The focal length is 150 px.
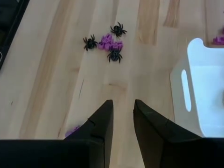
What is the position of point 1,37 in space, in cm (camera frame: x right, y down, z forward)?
(-20.8, -8.6, 28.2)

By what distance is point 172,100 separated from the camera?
10.20 inches

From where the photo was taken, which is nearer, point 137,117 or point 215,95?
point 137,117

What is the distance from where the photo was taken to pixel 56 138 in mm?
237

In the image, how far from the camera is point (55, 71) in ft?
0.89

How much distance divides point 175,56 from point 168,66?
26 millimetres

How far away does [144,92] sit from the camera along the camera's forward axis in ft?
0.86

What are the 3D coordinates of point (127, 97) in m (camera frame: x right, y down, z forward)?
(0.027, 0.023, 0.259)

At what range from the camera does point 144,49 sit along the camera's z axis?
11.33 inches

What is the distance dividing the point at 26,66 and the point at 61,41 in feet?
0.26

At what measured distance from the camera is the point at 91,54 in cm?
28.2

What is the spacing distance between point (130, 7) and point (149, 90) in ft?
0.60

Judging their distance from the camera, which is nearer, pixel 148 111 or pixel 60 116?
pixel 148 111

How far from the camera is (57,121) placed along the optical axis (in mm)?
245

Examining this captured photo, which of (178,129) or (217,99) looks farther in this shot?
(217,99)

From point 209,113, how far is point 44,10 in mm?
366

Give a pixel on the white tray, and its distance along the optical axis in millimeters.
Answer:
(211, 112), 251 millimeters

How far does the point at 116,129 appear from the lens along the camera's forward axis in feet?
0.80
